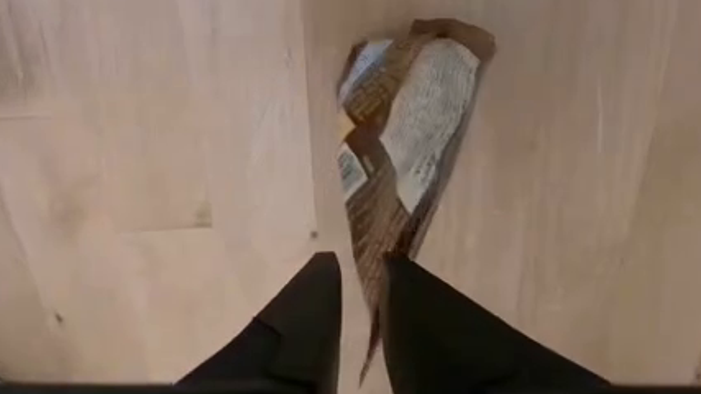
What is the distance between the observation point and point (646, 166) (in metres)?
0.23

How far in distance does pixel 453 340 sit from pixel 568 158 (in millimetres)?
181

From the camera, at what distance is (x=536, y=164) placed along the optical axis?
0.23 m

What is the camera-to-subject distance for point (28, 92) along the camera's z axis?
0.677 ft

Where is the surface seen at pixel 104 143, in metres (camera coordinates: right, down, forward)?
(-0.105, -0.023, 0.217)

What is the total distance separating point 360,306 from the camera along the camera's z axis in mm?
258

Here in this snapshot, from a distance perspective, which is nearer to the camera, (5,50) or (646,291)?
(5,50)

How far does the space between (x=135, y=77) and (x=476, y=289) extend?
179 mm

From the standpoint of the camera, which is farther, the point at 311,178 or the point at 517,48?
the point at 311,178

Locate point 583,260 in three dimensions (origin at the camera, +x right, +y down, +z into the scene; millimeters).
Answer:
(106, 29, 252)

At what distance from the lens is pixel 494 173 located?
0.23 meters

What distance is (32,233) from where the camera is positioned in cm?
23.4

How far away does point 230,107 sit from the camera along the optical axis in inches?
8.39

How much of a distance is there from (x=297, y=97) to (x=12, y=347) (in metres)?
0.20

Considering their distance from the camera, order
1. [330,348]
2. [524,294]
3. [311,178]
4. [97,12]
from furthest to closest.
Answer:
[524,294]
[311,178]
[97,12]
[330,348]

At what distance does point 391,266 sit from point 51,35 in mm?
175

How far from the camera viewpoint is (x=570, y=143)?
0.744 ft
